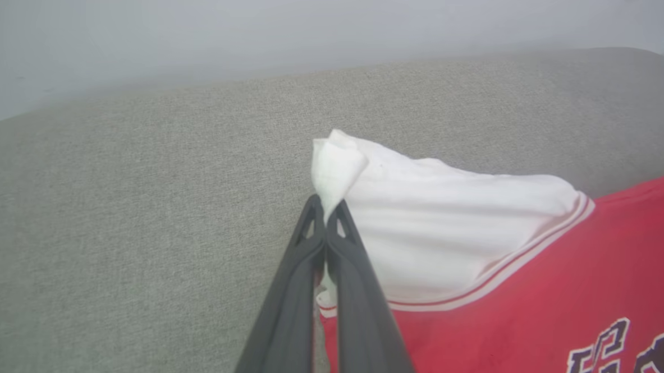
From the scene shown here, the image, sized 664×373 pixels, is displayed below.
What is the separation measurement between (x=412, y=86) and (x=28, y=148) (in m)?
0.40

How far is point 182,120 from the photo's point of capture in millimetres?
270

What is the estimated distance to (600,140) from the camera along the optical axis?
307mm

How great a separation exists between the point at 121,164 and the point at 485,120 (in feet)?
1.20

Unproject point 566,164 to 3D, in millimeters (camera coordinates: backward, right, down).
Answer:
(-281, 249, -24)

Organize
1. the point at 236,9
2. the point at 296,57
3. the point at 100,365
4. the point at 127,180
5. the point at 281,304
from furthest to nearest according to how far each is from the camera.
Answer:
the point at 296,57 > the point at 236,9 > the point at 127,180 > the point at 100,365 > the point at 281,304

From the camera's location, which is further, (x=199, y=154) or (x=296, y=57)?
(x=296, y=57)

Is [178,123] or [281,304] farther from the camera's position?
[178,123]

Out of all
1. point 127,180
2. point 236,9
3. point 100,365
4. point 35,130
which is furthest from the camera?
point 236,9

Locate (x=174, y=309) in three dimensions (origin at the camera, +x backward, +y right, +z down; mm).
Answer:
(-183, -106, 83)

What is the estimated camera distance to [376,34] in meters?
0.44

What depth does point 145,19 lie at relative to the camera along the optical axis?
340 millimetres

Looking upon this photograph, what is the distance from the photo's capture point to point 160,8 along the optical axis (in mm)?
335

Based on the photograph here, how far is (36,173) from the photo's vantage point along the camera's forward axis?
0.23 m

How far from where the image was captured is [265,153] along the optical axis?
0.26 metres

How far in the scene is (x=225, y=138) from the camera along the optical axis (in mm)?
261

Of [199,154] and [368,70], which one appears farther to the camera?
[368,70]

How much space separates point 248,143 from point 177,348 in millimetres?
169

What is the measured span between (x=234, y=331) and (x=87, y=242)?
13.1 centimetres

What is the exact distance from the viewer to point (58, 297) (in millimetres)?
181

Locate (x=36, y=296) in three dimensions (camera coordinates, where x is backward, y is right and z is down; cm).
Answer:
(-18.0, -20.5, 7.6)

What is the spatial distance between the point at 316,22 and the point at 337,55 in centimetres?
6.9

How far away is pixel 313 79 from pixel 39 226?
0.28m
